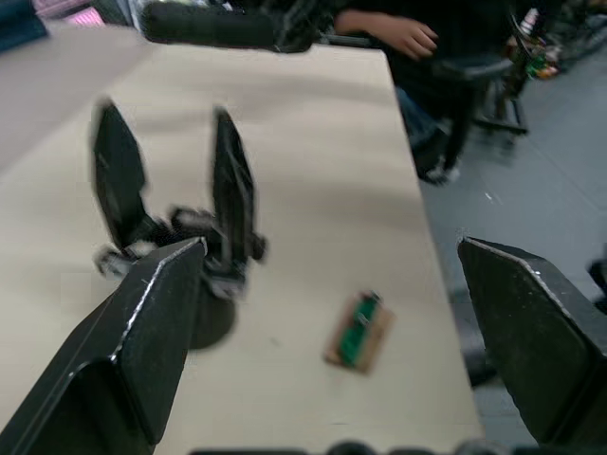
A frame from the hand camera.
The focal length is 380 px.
Does the camera see point x=366, y=309 from a shorter distance than point x=119, y=136? Yes or no?
=> No
What's the front-to-back distance from point x=549, y=306 to point x=433, y=263, relative to the camera, in centimetres? No need to be exact.
=> I'd say 22 centimeters.
Where along the depth axis is point x=191, y=227, counting from the camera, in centimetres? No need to be exact.
=> 20 centimeters from the camera.
Which is further into the scene, point x=510, y=296 or point x=135, y=193?
=> Point x=135, y=193, I'd say.
